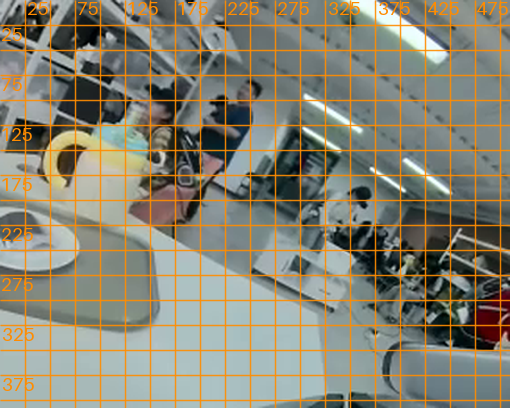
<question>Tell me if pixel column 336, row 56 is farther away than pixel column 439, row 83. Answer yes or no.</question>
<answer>Yes</answer>
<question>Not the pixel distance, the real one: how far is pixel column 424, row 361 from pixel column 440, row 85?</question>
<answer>11.7 feet</answer>
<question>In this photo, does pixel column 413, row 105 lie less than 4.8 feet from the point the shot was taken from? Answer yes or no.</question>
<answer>No</answer>
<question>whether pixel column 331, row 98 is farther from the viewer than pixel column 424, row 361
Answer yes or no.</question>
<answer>Yes</answer>
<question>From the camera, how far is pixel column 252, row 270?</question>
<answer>9.4 feet</answer>
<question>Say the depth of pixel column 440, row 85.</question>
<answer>8.6 feet</answer>
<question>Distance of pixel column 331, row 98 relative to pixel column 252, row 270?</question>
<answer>11.5 feet</answer>
